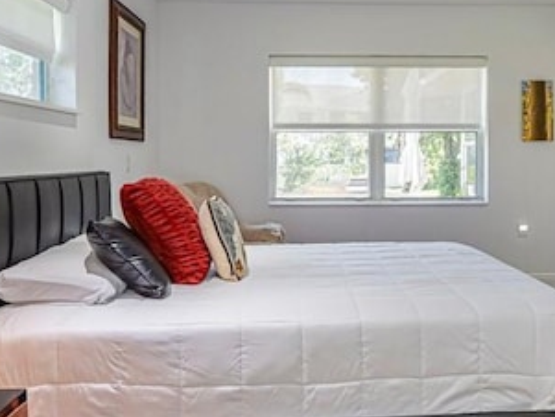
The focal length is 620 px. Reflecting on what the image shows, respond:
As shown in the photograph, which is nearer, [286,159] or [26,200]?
[26,200]

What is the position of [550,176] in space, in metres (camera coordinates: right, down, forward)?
(2.39, -0.28, 5.25)

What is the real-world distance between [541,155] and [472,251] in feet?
8.50

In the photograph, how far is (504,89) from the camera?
519 centimetres

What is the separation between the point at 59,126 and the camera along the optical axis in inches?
126

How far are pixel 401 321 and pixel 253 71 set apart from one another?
365cm

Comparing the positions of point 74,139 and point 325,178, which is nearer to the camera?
point 74,139

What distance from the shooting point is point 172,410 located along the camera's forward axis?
1958mm

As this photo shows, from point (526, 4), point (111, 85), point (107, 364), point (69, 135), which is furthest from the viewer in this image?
point (526, 4)

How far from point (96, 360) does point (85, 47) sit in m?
2.13

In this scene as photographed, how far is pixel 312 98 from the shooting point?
17.4 ft

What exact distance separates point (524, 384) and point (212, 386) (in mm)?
979

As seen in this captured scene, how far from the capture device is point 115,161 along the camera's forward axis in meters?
4.09

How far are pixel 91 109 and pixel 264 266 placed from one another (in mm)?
1499

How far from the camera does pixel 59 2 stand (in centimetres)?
316

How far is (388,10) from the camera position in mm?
5121

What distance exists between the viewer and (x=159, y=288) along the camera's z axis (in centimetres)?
226

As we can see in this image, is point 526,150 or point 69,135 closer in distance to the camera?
point 69,135

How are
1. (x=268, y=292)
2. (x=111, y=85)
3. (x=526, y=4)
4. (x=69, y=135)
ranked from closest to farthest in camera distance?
(x=268, y=292) < (x=69, y=135) < (x=111, y=85) < (x=526, y=4)

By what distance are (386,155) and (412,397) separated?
140 inches

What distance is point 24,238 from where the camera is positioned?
8.12 ft

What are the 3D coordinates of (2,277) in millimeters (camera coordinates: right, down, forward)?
(-898, 224, 2153)

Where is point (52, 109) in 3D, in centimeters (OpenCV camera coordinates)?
(-107, -48, 307)
